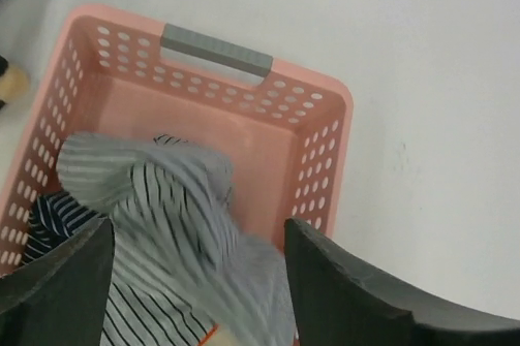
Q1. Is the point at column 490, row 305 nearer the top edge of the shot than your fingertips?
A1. no

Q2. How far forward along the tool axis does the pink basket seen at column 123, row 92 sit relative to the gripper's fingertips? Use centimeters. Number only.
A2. 21.3

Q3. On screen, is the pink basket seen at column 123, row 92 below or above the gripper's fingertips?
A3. above

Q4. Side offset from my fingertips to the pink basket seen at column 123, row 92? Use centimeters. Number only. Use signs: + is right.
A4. -6.5

